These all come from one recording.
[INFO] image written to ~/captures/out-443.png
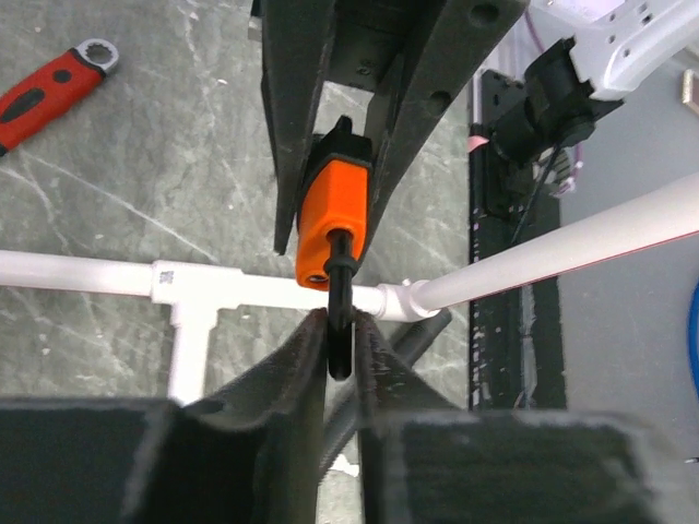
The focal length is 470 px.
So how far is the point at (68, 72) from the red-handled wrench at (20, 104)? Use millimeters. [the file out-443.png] 47
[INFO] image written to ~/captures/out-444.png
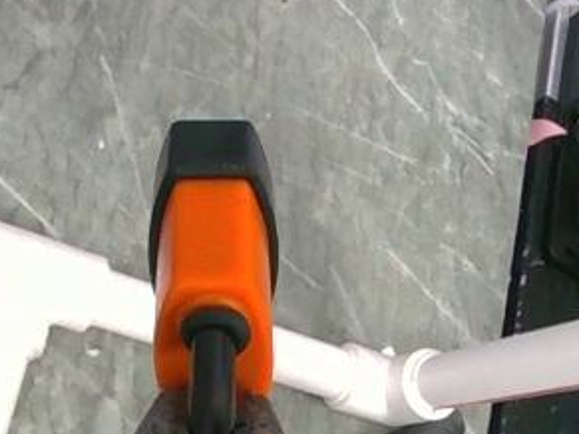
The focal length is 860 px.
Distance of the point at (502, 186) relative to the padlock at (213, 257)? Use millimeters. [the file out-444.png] 426
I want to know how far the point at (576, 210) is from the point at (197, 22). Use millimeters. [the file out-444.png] 262
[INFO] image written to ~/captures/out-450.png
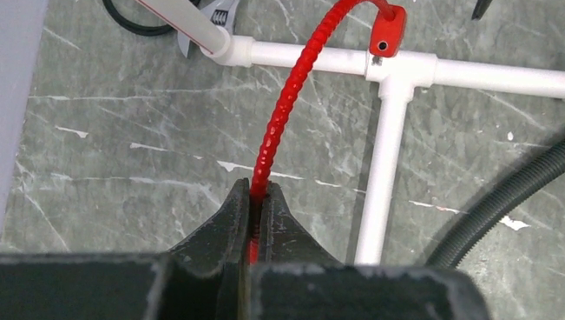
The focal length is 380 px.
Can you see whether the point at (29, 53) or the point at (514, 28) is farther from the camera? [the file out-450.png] point at (29, 53)
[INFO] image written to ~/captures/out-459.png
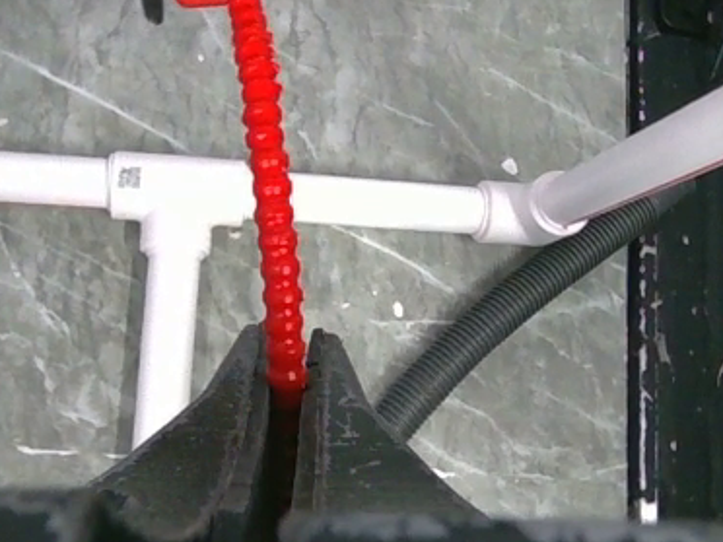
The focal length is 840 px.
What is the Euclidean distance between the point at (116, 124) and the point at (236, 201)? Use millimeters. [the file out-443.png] 118
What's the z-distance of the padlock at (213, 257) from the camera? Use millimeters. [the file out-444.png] 134
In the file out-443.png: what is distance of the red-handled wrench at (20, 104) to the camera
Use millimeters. 368
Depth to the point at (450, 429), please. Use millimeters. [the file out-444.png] 429
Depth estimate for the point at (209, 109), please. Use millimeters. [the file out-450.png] 433
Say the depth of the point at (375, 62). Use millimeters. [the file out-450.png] 368
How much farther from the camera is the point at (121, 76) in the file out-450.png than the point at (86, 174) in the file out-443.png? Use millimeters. 66
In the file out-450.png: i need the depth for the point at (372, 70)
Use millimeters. 371
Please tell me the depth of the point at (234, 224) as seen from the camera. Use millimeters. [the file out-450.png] 98
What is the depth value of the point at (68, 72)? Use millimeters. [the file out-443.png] 390
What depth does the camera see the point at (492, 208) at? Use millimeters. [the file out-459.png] 437
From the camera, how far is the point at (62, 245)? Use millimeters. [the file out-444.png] 349
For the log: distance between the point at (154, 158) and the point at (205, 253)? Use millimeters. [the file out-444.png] 290
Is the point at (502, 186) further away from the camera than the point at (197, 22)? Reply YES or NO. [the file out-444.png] YES
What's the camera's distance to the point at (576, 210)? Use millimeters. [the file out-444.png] 548
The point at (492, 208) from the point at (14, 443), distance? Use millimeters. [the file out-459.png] 263
